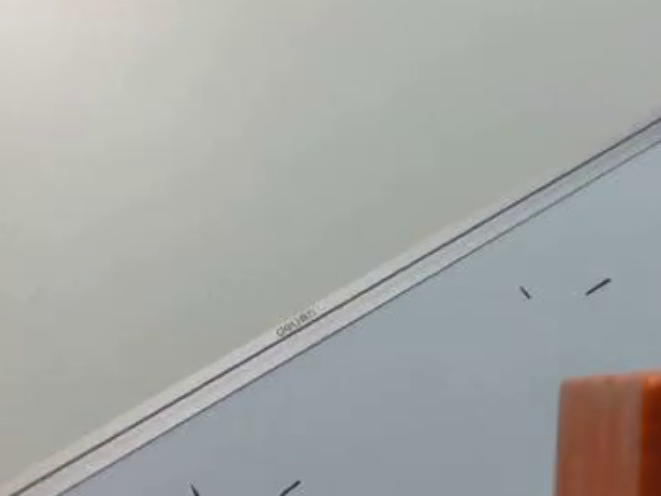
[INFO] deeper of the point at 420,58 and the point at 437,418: The point at 420,58
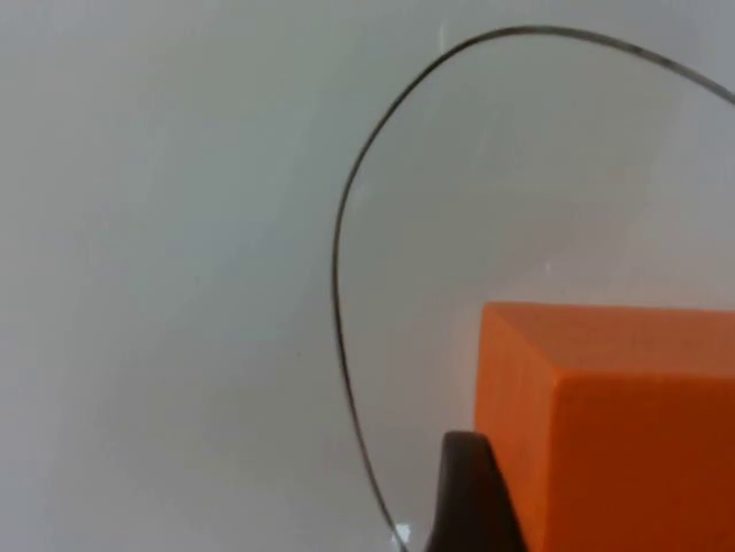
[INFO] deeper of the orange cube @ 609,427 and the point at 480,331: The point at 480,331
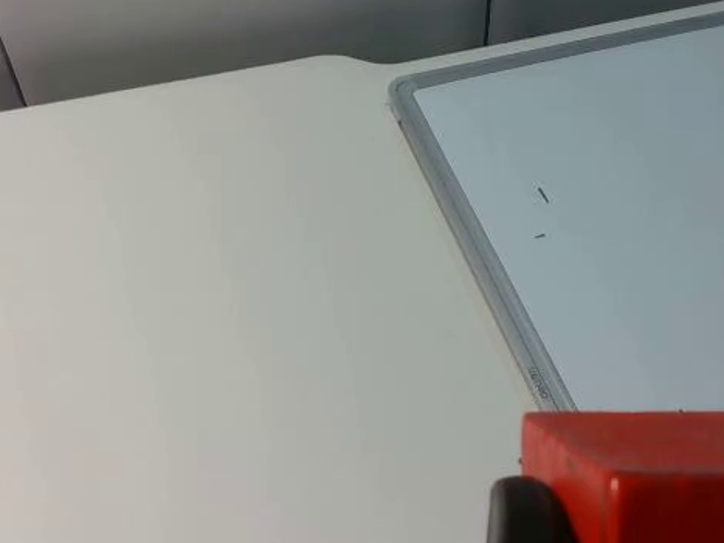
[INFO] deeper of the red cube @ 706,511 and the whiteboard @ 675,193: The whiteboard
